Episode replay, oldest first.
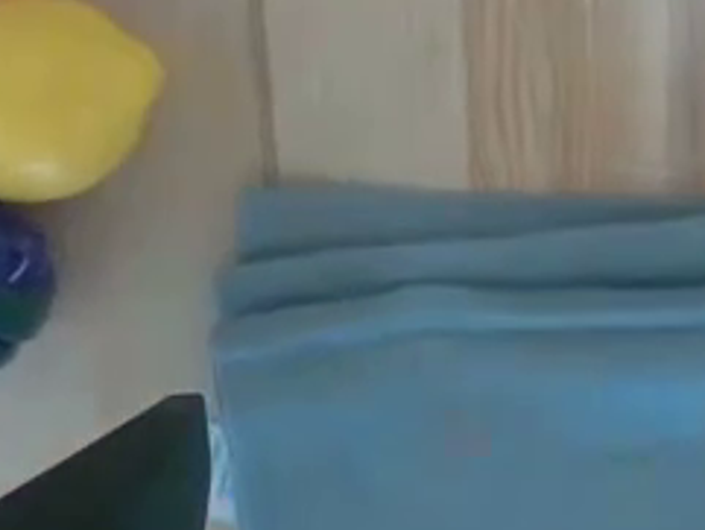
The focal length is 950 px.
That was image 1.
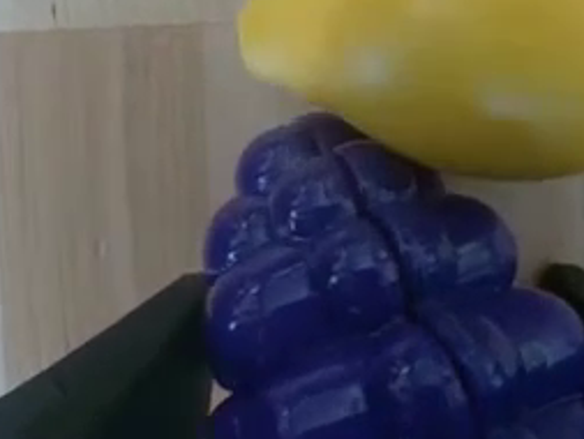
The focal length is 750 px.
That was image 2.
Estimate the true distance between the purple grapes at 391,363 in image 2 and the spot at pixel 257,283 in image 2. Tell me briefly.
My estimate is 1.6 cm.

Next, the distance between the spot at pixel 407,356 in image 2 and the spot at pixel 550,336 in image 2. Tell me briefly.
About 1.7 cm.

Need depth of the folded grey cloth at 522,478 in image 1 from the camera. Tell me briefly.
Its depth is about 21.9 cm.

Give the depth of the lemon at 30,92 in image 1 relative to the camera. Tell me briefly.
It's roughly 18.7 cm from the lens.

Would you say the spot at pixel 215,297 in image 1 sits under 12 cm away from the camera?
No

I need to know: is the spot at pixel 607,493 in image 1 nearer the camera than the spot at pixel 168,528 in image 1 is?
No

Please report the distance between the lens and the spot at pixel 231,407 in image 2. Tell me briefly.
It's roughly 7.6 cm from the lens.

